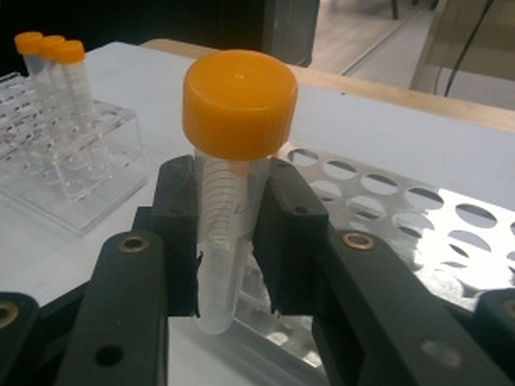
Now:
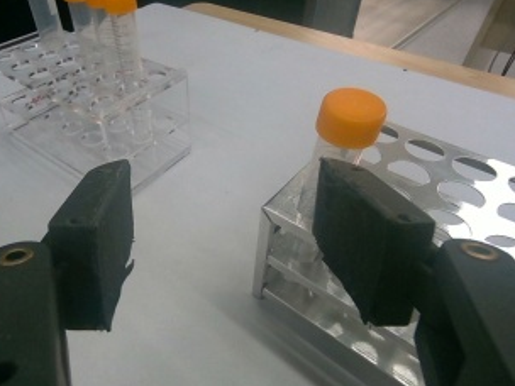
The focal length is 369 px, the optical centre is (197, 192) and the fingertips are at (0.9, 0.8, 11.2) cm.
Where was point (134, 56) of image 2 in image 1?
[86, 100]
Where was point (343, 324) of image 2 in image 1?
[287, 334]
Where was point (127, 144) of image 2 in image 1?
[85, 180]
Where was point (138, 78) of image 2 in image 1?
[91, 119]
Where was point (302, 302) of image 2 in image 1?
[249, 317]
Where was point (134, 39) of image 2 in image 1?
[85, 84]
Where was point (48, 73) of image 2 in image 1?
[7, 119]
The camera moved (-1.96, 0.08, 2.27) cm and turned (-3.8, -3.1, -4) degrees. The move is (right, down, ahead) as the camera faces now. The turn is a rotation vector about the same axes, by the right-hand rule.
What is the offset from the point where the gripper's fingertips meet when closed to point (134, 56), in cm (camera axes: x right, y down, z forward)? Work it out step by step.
In image 1: (86, 100)
Lens distortion: small
Corrected for the turn = (86, 100) rotated by (3.8, 3.1, 4) degrees = (113, 68)
Disparity in x = 113 − 134 = -21 px
Pixels from centre = 113 − 197 = -84 px
Depth = (focal length × move right − pixels from centre × move ahead) / disparity = (369 × (-1.96) − (-84) × 2.27) / (-21) = (-723.24 − (-190.68)) / (-21) = -532.56 / (-21) = 25.4 cm
Right of the camera = (x − centre x) × depth / focal length = (134 − 197) × 25.4 / 369 = -4.3 cm
Down from the camera = (y − centre y) × depth / focal length = (56 − 192) × 25.4 / 369 = -9.4 cm
Offset = (right, down, depth) − fingertips = (-4.3, -9.4, 25.4) − (0.9, 0.8, 11.2) = (-5.2, -10.2, 14.2) cm
Between the fingers? no
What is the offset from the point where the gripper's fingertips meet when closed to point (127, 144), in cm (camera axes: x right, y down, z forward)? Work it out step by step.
In image 1: (85, 180)
Lens distortion: small
Corrected for the turn = (85, 180) rotated by (3.8, 3.1, 4) degrees = (108, 149)
Disparity in x = 108 − 127 = -19 px
Pixels from centre = 108 − 197 = -89 px
Depth = (focal length × move right − pixels from centre × move ahead) / disparity = (369 × (-1.96) − (-89) × 2.27) / (-19) = (-723.24 − (-202.03)) / (-19) = -521.21 / (-19) = 27.4 cm
Right of the camera = (x − centre x) × depth / focal length = (127 − 197) × 27.4 / 369 = -5.2 cm
Down from the camera = (y − centre y) × depth / focal length = (144 − 192) × 27.4 / 369 = -3.6 cm
Offset = (right, down, depth) − fingertips = (-5.2, -3.6, 27.4) − (0.9, 0.8, 11.2) = (-6.1, -4.4, 16.2) cm
Between the fingers? no
